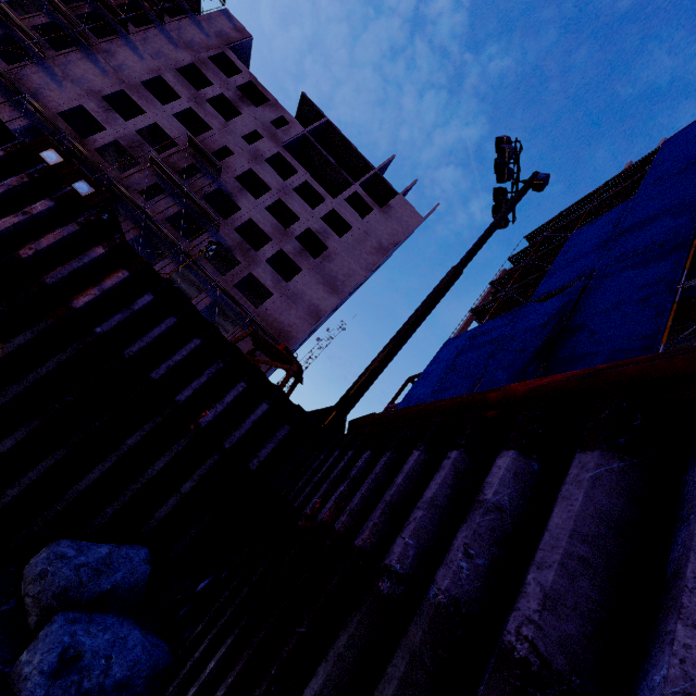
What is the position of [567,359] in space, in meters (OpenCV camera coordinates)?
(8.45, 0.44, 13.41)

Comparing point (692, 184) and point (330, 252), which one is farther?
point (330, 252)

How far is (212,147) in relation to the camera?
3353cm

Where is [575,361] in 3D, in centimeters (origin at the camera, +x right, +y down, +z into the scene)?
(844, 50, 1290)

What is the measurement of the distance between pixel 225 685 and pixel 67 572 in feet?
7.29

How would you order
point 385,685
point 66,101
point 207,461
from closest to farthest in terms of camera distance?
1. point 385,685
2. point 207,461
3. point 66,101

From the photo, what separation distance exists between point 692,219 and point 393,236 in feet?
89.4

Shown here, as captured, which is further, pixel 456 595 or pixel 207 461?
pixel 207 461

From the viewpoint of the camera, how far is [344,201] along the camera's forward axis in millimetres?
37625

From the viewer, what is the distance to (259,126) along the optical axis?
3616 centimetres

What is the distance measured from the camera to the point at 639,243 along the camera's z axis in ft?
52.3

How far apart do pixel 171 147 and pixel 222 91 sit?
7998mm

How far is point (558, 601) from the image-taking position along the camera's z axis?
1.28 meters

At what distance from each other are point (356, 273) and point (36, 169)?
3130cm

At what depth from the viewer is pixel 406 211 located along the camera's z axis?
4059 centimetres

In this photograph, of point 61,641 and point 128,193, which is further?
point 128,193

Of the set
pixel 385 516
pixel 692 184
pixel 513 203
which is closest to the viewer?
pixel 385 516

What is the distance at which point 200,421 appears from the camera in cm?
526

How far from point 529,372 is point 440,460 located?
484 inches

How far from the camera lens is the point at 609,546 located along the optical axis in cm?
136

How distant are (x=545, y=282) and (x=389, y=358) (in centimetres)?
1797

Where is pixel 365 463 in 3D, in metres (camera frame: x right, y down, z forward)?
(0.19, 1.25, 3.75)

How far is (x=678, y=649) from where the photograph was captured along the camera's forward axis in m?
0.94
